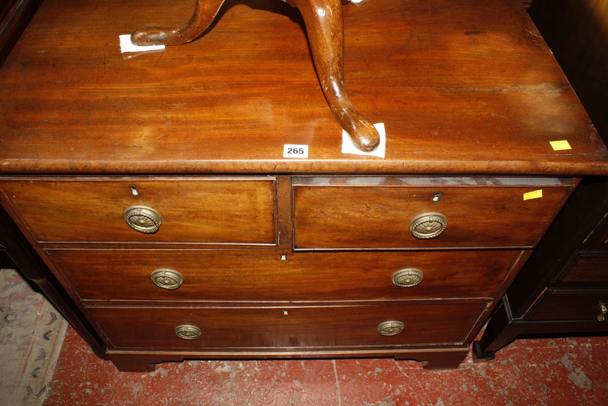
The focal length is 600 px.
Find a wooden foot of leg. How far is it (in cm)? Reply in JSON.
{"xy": [437, 359], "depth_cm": 142.3}
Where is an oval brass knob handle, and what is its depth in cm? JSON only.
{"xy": [143, 219], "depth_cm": 100.4}
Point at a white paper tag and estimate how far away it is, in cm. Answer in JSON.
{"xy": [133, 46], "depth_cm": 107.6}
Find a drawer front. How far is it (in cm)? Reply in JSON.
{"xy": [281, 275], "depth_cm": 114.5}
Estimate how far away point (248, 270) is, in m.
1.131
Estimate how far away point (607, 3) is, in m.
1.073
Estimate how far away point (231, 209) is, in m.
0.996
